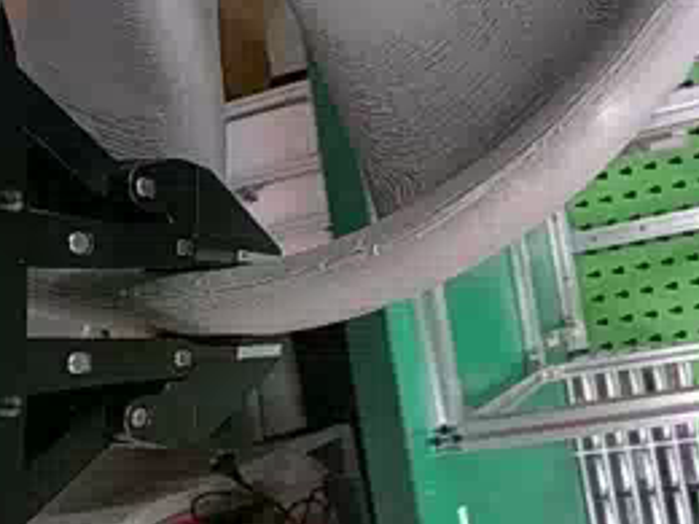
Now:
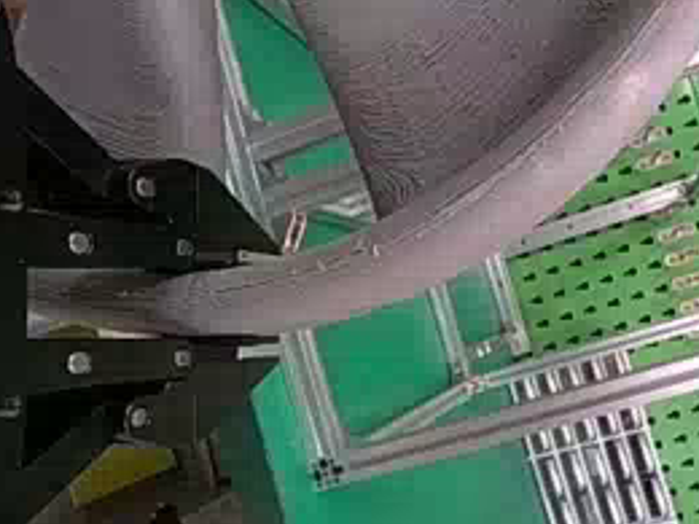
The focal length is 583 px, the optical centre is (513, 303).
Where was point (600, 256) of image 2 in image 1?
[668, 262]
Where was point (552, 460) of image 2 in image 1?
[600, 458]
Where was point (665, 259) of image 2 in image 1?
out of view
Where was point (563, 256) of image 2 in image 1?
[630, 258]
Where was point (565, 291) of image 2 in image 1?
[629, 293]
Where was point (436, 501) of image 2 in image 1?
[513, 482]
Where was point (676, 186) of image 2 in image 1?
out of view
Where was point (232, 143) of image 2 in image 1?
hidden
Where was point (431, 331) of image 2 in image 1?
[513, 316]
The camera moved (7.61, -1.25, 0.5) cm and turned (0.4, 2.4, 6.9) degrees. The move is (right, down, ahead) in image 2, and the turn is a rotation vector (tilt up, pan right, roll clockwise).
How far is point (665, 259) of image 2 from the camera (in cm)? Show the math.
In image 1: out of view, so can't triangulate
Depth by eye ≈ 116.4 cm
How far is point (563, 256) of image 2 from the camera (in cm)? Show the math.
In image 1: (630, 258)
Lens distortion: small
With the camera's turn undone = (630, 258) rotated by (-0.4, -2.4, -6.9) degrees = (599, 250)
Disparity in x = 599 - 563 = 36 px
Pixels from centre = 599 - 513 = 86 px
Depth = (focal length · move right - pixels from centre · move ahead) / disparity = (583 · 7.61 - 86 · 0.5) / 36 = (4436.63 - 43) / 36 = 4393.63 / 36 = 122.0 cm
